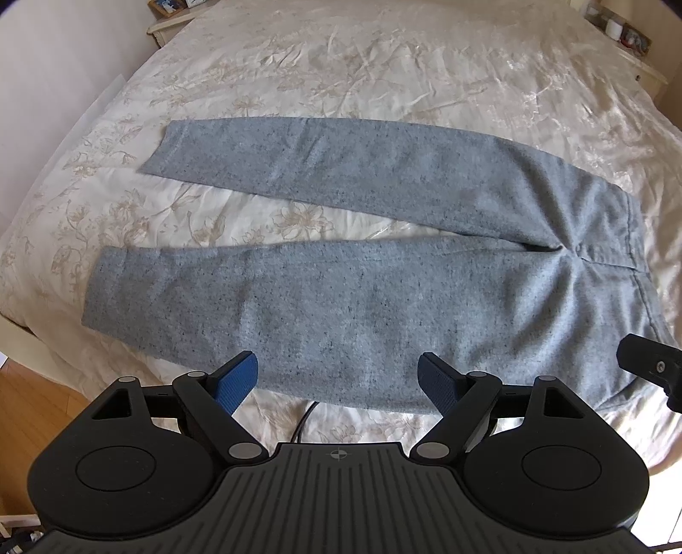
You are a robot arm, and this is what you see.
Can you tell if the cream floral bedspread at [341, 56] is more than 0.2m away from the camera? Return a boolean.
true
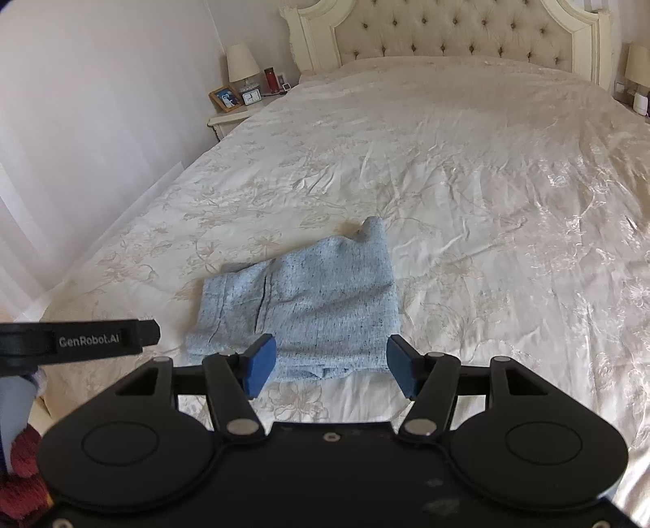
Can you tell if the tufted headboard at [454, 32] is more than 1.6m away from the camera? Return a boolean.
false
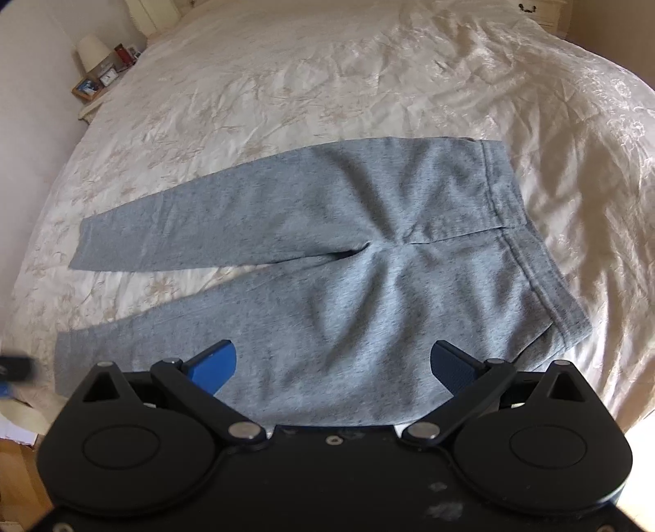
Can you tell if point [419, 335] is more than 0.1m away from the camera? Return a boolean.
true
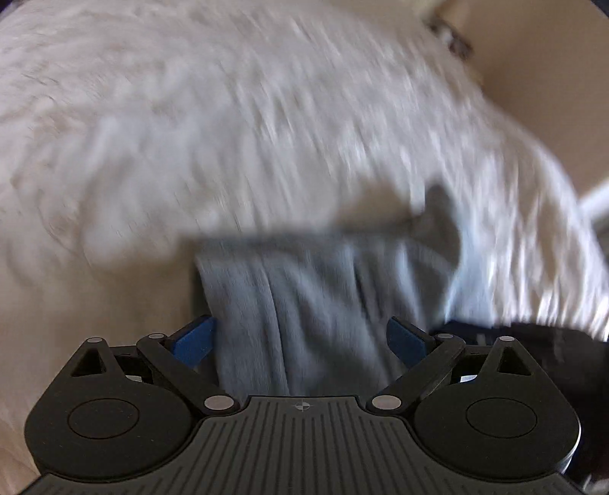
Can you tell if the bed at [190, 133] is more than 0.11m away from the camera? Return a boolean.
true
